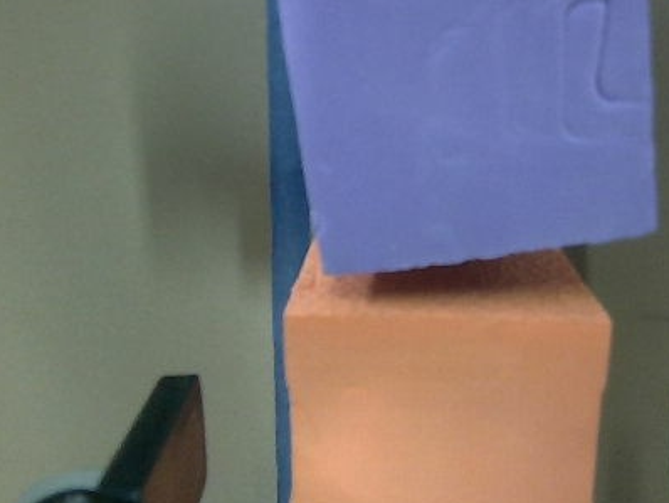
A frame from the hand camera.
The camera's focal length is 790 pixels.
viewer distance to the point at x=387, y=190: 129 mm
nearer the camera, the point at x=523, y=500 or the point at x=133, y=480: the point at x=133, y=480
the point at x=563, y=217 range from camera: 127 mm
